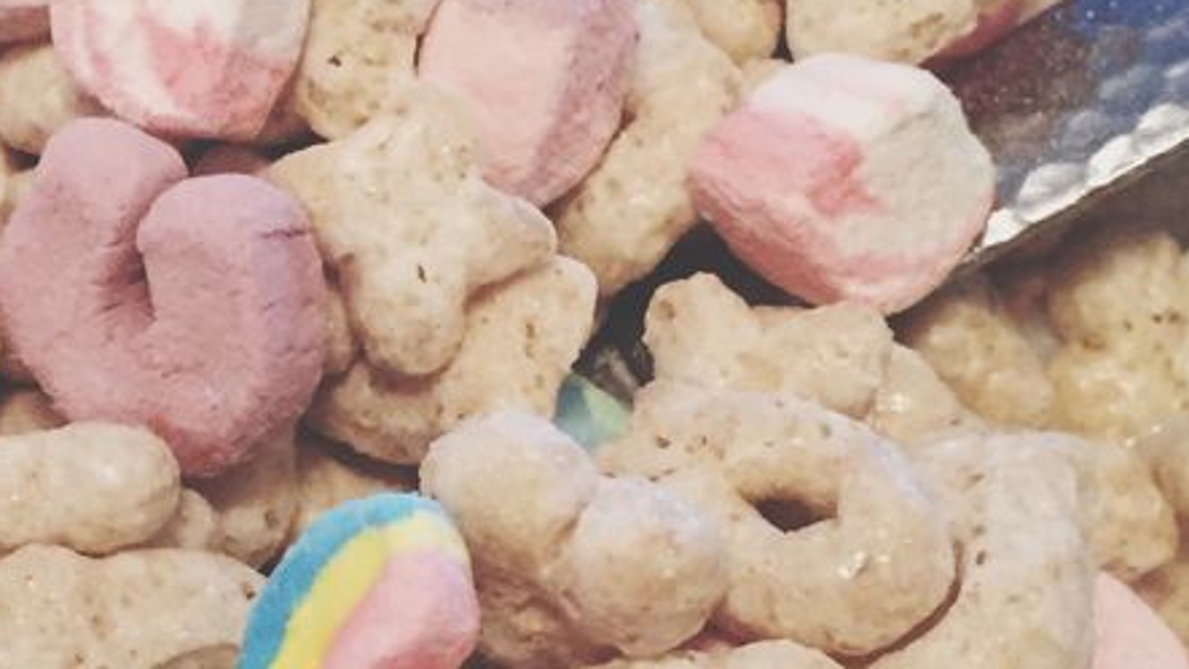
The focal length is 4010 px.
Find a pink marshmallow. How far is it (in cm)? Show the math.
Position in the image: (162, 294)
Edges: (30, 184), (296, 409)
Apparent size = sqrt((296 - 30)**2 + (409 - 184)**2) = 348 px
True size ~ 1.3 cm
Depth = focal length * true size / apparent size = 4010 * 1.3 / 348 = 15.0 cm
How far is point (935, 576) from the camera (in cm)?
15.0
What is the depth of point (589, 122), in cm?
16.3
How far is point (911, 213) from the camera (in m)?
0.163
